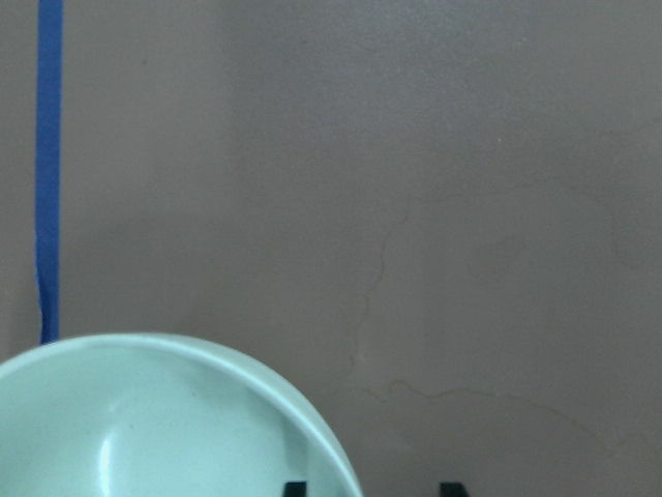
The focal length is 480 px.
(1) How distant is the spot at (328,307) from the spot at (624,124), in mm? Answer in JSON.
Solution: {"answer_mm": 124}
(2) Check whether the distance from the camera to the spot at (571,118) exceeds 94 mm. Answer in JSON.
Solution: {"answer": true}
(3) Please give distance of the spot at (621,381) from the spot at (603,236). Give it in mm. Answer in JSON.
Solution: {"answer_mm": 52}
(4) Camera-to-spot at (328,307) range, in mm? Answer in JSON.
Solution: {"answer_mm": 179}
